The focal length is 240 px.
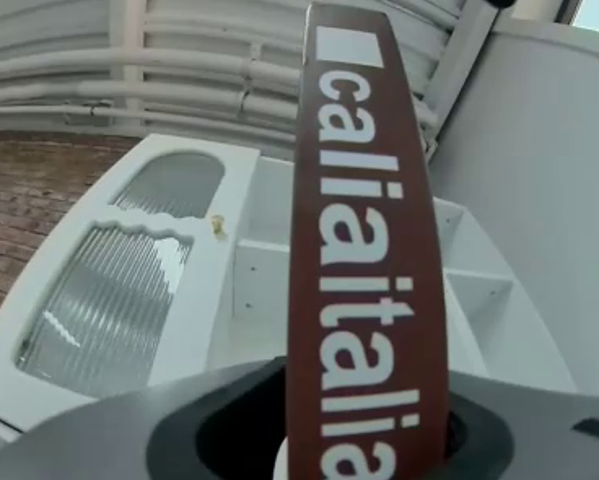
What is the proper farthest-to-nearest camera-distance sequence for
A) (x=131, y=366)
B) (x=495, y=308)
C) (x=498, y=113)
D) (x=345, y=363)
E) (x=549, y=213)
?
1. (x=498, y=113)
2. (x=549, y=213)
3. (x=495, y=308)
4. (x=131, y=366)
5. (x=345, y=363)

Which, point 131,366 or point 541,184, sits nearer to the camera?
point 131,366

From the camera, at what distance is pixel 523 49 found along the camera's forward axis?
0.708 metres

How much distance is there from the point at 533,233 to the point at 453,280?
0.625 meters

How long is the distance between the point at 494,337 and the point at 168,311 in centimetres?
74.5

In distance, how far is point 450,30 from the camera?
3.411ft

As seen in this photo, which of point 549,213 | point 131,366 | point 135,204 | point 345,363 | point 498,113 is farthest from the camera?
point 498,113

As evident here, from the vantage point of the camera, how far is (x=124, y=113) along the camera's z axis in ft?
3.450

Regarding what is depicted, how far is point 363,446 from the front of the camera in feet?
0.161

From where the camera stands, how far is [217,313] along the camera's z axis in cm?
29.4

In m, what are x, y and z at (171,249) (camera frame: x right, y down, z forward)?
(-0.189, 0.015, 0.347)

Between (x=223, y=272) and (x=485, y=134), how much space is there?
1356mm

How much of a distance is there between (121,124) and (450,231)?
1.726m

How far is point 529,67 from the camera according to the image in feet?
2.266

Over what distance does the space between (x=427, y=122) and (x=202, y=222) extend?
1.212m

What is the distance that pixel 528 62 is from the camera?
2.283 feet

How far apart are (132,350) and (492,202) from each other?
1.315 meters

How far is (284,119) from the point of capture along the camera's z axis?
113.2 centimetres

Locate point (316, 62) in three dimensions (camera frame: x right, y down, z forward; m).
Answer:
(0.005, -0.059, 0.071)

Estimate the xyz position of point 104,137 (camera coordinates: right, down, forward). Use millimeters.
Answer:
(-1106, -565, 1145)

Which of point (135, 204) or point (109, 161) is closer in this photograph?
point (135, 204)

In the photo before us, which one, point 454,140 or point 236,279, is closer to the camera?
point 236,279

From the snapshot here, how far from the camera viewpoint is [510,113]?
82.8cm
